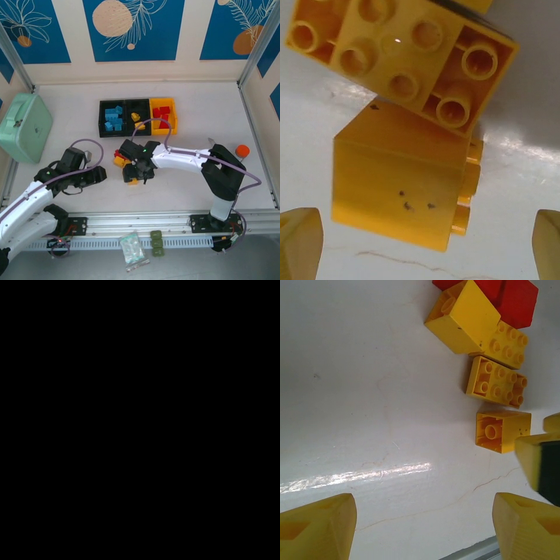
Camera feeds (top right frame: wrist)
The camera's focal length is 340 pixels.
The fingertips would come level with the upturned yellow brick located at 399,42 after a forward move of 2.2 centimeters.
